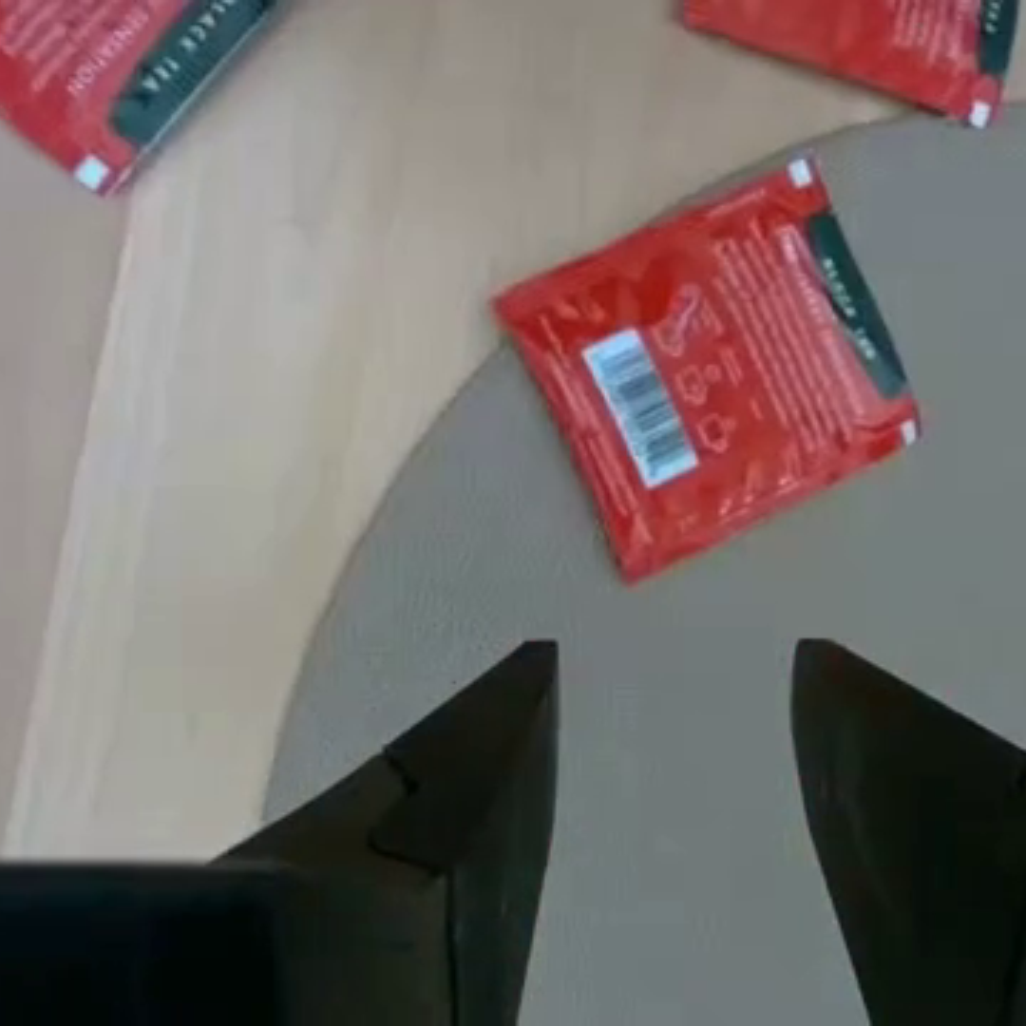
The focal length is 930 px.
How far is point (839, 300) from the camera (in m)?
0.199
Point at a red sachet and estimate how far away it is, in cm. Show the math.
Location: (702, 337)
Edge pixels: (650, 228), (778, 509)
Apparent size = sqrt((778 - 650)^2 + (509 - 228)^2) = 309 px
Real size ≈ 6.4 cm
Depth = focal length * real size / apparent size = 930 * 6.4 / 309 = 19.3 cm
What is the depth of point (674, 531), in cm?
18.9
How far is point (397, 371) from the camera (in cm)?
18.3
